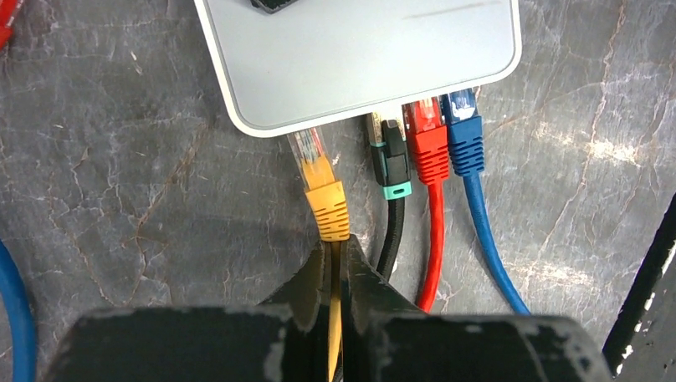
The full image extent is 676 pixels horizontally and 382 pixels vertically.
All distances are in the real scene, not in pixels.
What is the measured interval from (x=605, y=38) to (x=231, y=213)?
0.591ft

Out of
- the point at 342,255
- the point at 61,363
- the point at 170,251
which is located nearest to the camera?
the point at 61,363

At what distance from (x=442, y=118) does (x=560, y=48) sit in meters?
0.071

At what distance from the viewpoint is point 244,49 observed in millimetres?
107

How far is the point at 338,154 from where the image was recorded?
145 mm

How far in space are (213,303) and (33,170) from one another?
0.257 feet

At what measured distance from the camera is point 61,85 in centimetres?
11.9

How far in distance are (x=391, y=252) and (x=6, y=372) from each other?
0.505 ft

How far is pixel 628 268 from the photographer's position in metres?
0.199

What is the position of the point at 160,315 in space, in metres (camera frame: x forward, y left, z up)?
(0.033, 0.016, -0.011)

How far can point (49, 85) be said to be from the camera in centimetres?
11.8

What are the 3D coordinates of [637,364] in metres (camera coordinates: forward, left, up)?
(0.218, -0.185, -0.108)

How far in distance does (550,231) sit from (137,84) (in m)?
0.192

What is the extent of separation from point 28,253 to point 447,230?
6.45 inches

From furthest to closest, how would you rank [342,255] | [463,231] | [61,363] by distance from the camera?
[463,231] > [342,255] > [61,363]

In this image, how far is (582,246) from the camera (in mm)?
187

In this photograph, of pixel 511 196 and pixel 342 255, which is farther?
pixel 511 196

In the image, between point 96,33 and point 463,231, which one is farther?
point 463,231

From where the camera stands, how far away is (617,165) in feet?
0.588

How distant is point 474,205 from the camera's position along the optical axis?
157 millimetres

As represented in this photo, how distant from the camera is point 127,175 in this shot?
0.425 ft

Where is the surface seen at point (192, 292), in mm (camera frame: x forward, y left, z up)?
(145, 58, -41)

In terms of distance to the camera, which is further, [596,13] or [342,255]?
[596,13]
